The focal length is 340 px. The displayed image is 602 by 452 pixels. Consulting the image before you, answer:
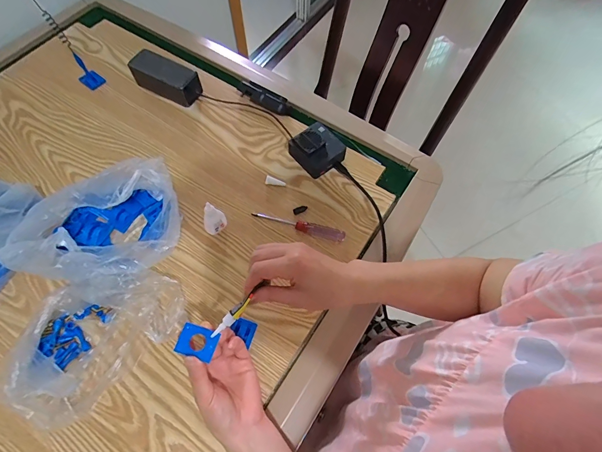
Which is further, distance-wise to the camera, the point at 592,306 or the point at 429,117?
the point at 429,117

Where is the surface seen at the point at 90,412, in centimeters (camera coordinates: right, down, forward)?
(-26.6, 23.5, 43.0)

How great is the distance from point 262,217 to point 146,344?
0.807ft

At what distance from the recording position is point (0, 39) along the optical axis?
0.770 metres

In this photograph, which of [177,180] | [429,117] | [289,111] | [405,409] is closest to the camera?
[405,409]

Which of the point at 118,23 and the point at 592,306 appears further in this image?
the point at 118,23

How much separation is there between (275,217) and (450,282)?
0.275 metres

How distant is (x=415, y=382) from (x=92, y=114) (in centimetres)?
70.3

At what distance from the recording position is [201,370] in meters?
0.358

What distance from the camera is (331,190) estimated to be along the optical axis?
58.2 cm

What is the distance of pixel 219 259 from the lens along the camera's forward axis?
52.5 cm

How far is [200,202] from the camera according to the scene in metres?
0.566

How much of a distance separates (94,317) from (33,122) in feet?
1.363

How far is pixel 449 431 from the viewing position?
0.882ft

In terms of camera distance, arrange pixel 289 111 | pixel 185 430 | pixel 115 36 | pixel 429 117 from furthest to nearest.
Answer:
pixel 429 117, pixel 115 36, pixel 289 111, pixel 185 430

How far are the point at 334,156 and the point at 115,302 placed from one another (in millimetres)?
398

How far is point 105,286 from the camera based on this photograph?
45.0cm

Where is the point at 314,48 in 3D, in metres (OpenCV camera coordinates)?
(0.068, -0.875, 1.684)

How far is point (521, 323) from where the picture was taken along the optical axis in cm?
30.8

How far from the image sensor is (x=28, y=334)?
1.340 ft

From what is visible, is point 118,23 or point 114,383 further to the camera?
point 118,23

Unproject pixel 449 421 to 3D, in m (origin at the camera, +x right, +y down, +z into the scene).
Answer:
(0.120, 0.158, 0.276)

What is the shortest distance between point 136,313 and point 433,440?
0.371 m
